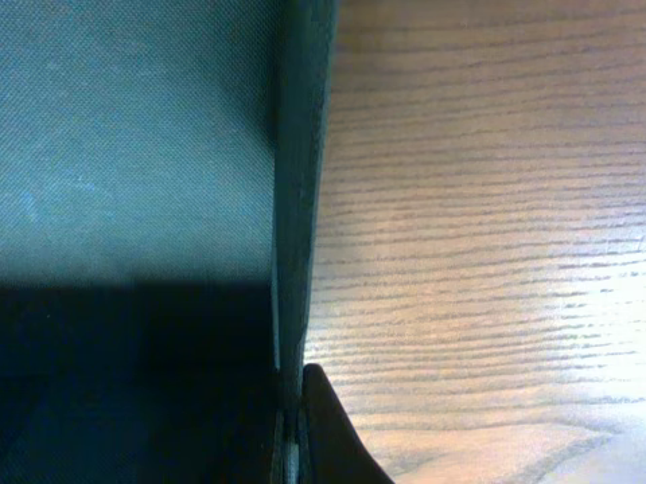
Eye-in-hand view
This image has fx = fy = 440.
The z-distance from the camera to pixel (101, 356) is 15.5 centimeters.
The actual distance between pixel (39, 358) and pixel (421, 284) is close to 14.4 centimeters.
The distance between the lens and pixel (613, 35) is 14.2 centimeters.
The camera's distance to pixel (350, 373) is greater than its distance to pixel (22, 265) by 3.6 centimeters.
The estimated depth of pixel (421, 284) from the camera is 16.4 centimeters.
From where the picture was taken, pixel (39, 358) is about 15.2 centimeters away.
